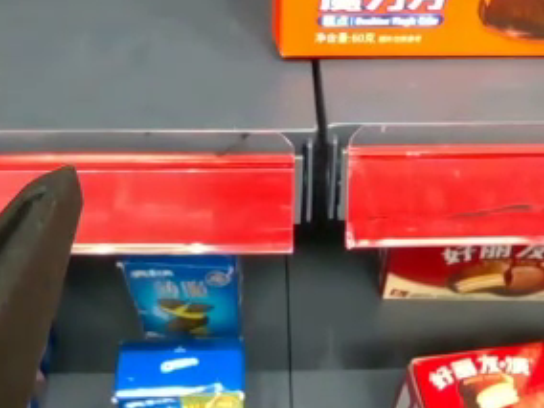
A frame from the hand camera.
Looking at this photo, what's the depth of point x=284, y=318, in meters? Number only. 0.638
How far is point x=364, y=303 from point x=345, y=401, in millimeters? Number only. 105
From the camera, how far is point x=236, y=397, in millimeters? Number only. 463
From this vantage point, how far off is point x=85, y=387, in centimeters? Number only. 58.5
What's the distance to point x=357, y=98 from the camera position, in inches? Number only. 9.5
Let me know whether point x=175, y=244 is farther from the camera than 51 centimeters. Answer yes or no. No
